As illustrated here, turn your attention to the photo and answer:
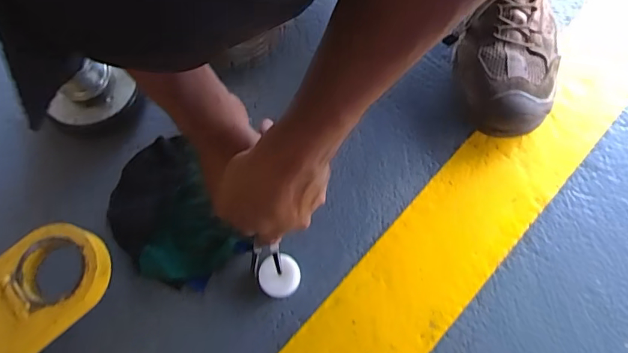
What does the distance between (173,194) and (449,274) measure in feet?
0.94

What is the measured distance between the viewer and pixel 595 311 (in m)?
0.43

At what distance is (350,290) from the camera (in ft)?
1.45

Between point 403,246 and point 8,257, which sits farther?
point 403,246

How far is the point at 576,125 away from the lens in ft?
1.62

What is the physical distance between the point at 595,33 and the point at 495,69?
175mm

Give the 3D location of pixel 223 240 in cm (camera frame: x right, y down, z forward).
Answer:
(-9.0, 6.3, 45.4)

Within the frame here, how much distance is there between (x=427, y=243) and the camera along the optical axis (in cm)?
45.8

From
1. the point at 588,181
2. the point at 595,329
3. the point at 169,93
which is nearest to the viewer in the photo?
the point at 169,93

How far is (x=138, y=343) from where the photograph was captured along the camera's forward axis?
0.42 meters

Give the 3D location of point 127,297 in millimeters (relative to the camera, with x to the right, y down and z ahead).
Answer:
(-176, 114, 433)

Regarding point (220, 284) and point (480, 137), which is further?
point (480, 137)

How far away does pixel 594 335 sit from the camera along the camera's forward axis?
427 millimetres

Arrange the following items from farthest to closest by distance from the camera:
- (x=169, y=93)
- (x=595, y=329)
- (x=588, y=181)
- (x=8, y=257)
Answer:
(x=588, y=181)
(x=595, y=329)
(x=8, y=257)
(x=169, y=93)

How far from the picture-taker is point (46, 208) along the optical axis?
0.48 m

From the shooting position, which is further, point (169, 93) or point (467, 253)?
point (467, 253)

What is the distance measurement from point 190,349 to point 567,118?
45.1cm

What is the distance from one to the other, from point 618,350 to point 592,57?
312 mm

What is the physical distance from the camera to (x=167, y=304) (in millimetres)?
437

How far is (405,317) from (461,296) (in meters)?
0.06

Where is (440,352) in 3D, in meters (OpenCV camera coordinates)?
(0.117, 0.163, 0.425)

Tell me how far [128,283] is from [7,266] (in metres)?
0.10

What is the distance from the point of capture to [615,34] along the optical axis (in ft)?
1.75
